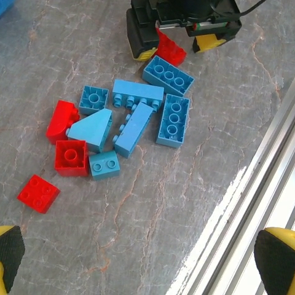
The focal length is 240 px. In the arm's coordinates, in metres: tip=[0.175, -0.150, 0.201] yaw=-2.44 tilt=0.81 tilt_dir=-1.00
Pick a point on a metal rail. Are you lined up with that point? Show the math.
Metal rail: at (293, 153)
Spot straight below the gripper: (119, 236)
Gap right in the picture ~ 0.238 m
Gap up in the picture ~ 0.105 m
Picture right, in the arm's axes = (cos(yaw), sin(yaw)) = (cos(-2.44), sin(-2.44)) = (-0.764, -0.645)
Picture up, in the arm's axes = (-sin(yaw), cos(yaw)) = (0.645, -0.764)
Move = gap right * picture right + gap up * picture up = 0.238 * (-0.764, -0.645) + 0.105 * (0.645, -0.764) = (-0.114, -0.234) m
Target = tip + move = (0.175, -0.150) + (-0.114, -0.234) = (0.061, -0.384) m
Length of the move = sqrt((-0.114)**2 + (-0.234)**2) = 0.260 m
Lined up (within 0.02 m)? 0.260 >= 0.02, so no
